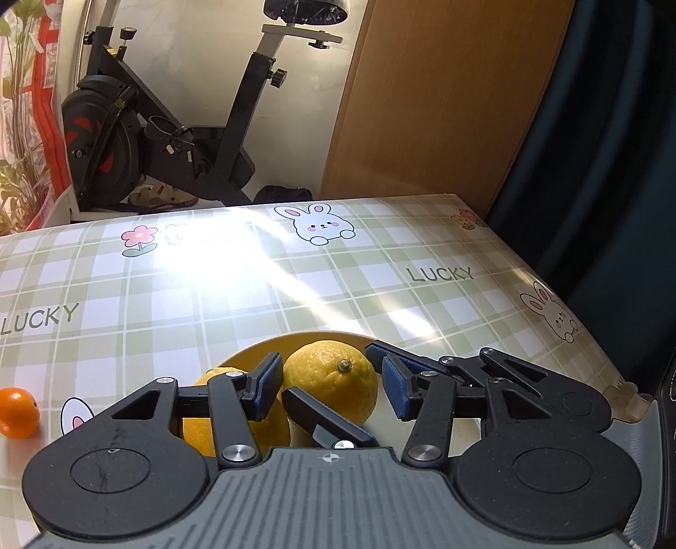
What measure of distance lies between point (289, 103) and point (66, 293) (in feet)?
3.42

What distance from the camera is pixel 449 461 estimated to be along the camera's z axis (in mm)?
58

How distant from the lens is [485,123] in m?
0.42

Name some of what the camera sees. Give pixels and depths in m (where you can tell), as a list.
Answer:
- yellow plate (253, 350): 0.184 m
- small orange (17, 411)
- dark curtain (612, 169)
- wooden panel (443, 105): 0.412 m
- exercise bike (169, 139): 0.600 m
- green plaid cloth (211, 287): 0.247 m

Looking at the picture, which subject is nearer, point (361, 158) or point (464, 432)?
point (464, 432)

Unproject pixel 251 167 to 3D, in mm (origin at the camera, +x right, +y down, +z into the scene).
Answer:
(-244, -349, 882)

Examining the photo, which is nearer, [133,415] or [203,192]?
[133,415]

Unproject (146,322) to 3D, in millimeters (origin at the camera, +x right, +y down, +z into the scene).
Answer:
(-140, 28, 208)

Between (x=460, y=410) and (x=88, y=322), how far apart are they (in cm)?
25.1

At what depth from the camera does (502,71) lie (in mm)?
351

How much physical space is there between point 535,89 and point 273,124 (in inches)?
36.21

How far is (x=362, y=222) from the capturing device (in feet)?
1.20

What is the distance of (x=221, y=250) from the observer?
0.28 meters

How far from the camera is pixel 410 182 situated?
0.51 meters

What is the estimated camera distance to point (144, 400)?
78 millimetres

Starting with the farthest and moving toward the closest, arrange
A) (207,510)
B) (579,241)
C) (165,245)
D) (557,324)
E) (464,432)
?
(579,241)
(557,324)
(165,245)
(464,432)
(207,510)

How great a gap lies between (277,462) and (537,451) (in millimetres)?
57

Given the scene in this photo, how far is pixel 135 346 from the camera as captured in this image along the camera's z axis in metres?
0.19
